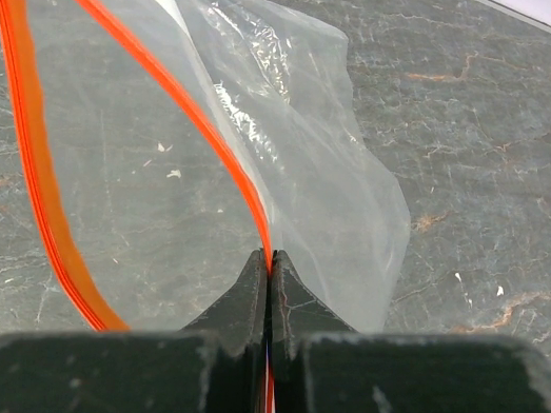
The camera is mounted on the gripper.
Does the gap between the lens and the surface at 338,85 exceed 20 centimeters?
yes
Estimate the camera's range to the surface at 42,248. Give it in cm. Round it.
It's 28 centimeters away.
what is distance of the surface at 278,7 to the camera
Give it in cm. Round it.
Maybe 42 centimeters.
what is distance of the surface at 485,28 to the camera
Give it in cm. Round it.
About 52 centimeters from the camera.
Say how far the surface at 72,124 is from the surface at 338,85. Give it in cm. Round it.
Looks like 25 centimeters.
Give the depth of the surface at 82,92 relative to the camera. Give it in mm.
Somewhere near 325 millimeters.
